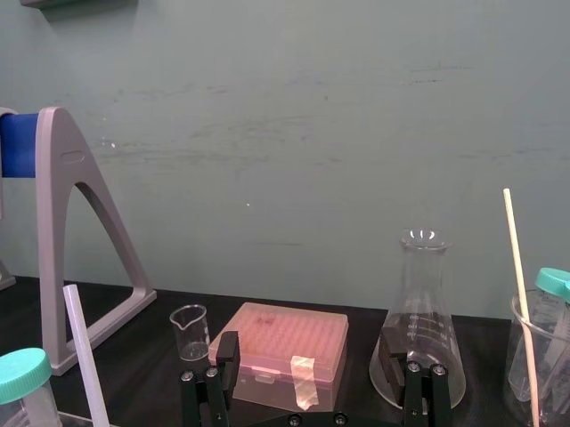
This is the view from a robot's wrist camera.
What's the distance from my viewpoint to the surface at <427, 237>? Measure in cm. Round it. 29 centimetres
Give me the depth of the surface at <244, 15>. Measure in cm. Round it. 62 centimetres
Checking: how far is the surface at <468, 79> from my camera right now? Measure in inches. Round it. 22 inches
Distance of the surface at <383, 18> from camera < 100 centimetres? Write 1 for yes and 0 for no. 1
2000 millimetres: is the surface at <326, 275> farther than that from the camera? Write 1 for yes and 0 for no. 0
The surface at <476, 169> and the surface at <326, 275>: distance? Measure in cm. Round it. 35 centimetres
